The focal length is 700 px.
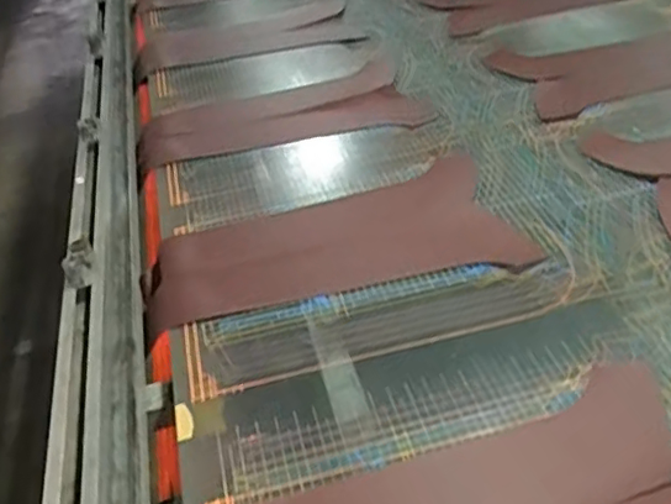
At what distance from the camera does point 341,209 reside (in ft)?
3.286

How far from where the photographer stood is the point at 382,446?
676mm

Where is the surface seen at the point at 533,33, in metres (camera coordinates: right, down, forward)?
(0.421, -0.463, 1.497)

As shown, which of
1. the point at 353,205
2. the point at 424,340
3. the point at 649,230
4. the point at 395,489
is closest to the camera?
the point at 395,489

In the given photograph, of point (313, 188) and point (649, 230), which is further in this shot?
point (313, 188)

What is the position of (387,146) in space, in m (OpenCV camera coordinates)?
(0.085, -0.171, 1.145)

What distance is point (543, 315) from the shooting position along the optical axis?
80.7cm

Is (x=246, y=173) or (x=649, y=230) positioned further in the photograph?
(x=246, y=173)

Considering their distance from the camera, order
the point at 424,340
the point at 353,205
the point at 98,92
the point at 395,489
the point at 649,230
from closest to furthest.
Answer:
the point at 395,489 < the point at 424,340 < the point at 649,230 < the point at 353,205 < the point at 98,92

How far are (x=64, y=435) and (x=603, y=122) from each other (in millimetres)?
942

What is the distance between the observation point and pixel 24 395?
1605mm

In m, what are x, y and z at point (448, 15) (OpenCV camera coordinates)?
(0.279, -0.585, 1.743)

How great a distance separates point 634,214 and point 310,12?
104.6cm

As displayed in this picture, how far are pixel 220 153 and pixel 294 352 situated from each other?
1.613ft

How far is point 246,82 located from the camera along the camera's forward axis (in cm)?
144.4

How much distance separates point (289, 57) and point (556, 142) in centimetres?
64.2

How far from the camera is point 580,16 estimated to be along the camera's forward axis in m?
1.546

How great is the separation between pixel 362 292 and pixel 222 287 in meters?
0.170

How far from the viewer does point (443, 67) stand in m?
1.410

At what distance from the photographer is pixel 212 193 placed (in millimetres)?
1076

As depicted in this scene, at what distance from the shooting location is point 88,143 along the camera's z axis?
116.5 cm

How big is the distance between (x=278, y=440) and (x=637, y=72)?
102.9 cm

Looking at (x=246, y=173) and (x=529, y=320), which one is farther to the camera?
(x=246, y=173)
